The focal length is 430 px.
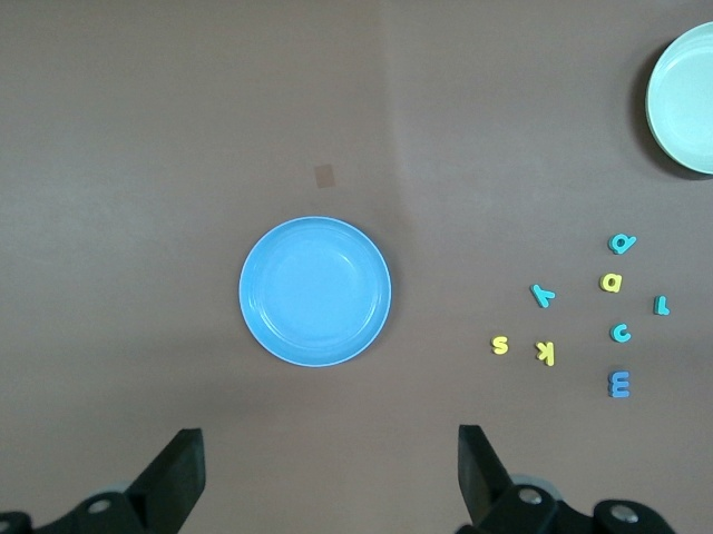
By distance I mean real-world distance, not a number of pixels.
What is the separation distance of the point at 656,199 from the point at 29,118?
2.790ft

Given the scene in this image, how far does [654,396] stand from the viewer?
0.604 metres

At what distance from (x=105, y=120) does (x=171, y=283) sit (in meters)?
0.231

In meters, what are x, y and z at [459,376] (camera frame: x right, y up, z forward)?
(0.138, -0.145, 0.597)

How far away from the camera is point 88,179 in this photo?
0.571 meters

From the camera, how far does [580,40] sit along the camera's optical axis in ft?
1.879

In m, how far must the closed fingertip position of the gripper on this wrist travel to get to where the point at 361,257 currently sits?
0.418

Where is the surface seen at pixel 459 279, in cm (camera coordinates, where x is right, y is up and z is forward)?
(13.6, -1.1, 58.9)

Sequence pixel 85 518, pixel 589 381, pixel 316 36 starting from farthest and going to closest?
pixel 589 381
pixel 316 36
pixel 85 518

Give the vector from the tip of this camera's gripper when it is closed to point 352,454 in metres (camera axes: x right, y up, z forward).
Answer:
(0.000, -0.193, 0.437)

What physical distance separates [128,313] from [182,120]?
0.882 feet

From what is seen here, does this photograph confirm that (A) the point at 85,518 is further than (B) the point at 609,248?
No

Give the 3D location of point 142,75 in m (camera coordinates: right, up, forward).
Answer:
(-0.287, 0.260, 0.564)

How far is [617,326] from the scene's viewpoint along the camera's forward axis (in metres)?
0.593

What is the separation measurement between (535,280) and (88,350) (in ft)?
2.031

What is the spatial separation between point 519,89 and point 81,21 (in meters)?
0.582

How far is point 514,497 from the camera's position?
104 mm

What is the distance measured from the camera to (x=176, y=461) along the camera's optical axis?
12.8 cm

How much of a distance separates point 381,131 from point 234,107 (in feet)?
0.647

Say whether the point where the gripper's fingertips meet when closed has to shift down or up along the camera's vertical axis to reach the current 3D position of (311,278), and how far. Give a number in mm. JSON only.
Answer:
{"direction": "up", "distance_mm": 53}

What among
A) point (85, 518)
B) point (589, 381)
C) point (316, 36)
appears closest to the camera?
point (85, 518)

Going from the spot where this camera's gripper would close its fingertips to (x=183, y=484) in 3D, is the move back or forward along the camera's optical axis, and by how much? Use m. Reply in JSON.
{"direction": "back", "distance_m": 0.032}

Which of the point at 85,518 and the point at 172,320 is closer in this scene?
the point at 85,518

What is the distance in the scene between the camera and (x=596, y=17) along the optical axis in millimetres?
571

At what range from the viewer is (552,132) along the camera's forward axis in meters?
0.580

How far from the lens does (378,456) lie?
23.70 inches

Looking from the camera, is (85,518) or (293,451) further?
(293,451)
